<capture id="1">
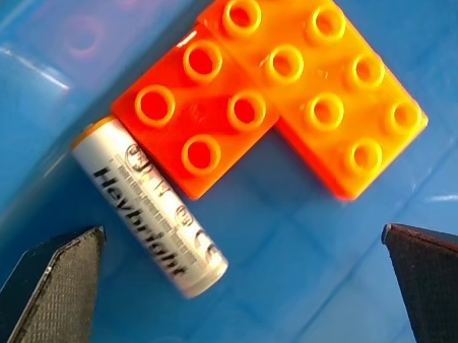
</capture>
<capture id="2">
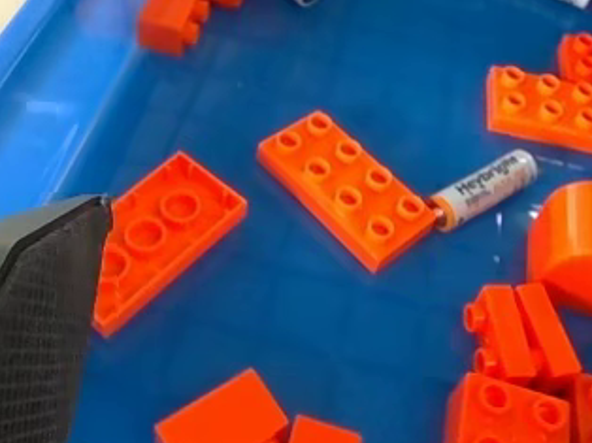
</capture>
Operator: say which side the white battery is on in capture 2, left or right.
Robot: right
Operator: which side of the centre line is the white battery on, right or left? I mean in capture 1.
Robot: left
